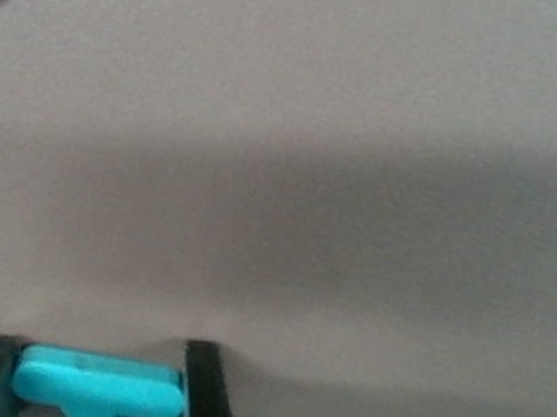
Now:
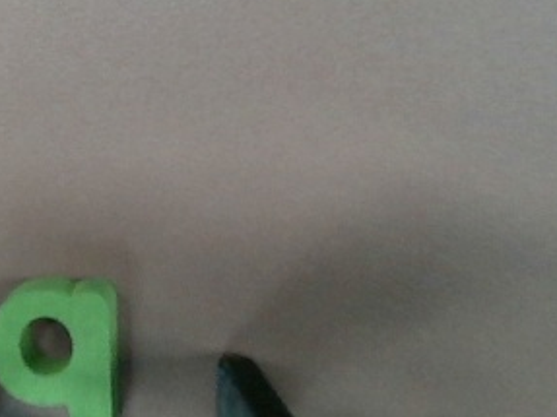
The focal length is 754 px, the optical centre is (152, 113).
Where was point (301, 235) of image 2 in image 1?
out of view
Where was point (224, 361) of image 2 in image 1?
on the gripper
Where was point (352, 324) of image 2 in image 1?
out of view
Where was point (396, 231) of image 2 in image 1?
out of view
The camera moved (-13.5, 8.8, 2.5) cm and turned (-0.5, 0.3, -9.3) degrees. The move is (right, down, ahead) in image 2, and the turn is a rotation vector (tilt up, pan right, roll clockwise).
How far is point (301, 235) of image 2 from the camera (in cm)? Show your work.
Match in image 1: out of view, so can't triangulate
Depth by eye ≈ 14.6 cm
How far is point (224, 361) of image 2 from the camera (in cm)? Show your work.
Match in image 1: it moves with the camera, so can't triangulate
Depth by eye ≈ 14.7 cm
